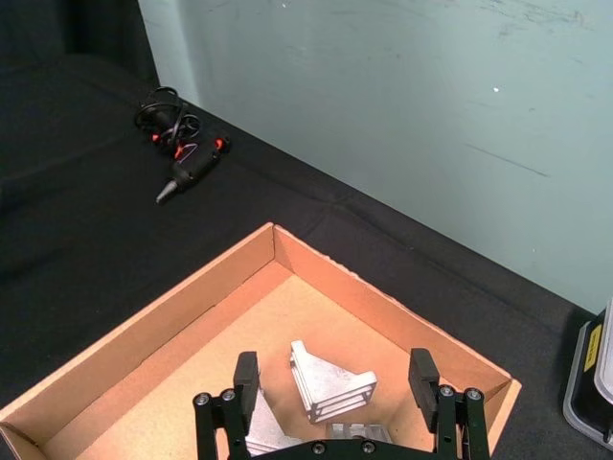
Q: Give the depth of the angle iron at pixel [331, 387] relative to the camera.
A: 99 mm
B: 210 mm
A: B: 210 mm
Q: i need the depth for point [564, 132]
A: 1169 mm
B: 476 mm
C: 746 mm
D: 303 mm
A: B: 476 mm
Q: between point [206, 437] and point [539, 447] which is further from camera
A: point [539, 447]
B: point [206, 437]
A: A: point [539, 447]
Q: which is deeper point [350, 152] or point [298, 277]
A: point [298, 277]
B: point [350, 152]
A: B: point [350, 152]
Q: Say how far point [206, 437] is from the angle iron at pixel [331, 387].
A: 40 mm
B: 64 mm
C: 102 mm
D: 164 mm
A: C: 102 mm
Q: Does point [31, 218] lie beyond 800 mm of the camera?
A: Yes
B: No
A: B: No
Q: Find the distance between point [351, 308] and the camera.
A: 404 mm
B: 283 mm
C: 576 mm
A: B: 283 mm
